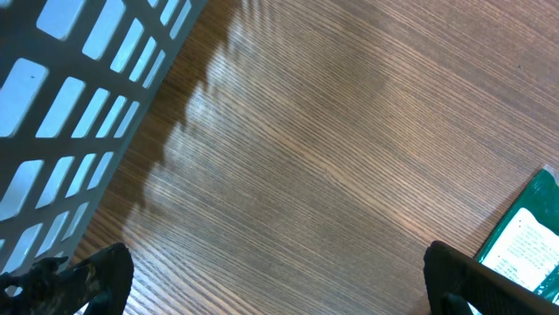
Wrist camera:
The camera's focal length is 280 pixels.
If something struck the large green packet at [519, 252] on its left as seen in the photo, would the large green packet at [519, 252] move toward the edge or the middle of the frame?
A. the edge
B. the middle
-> A
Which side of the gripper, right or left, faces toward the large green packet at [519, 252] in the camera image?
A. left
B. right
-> B
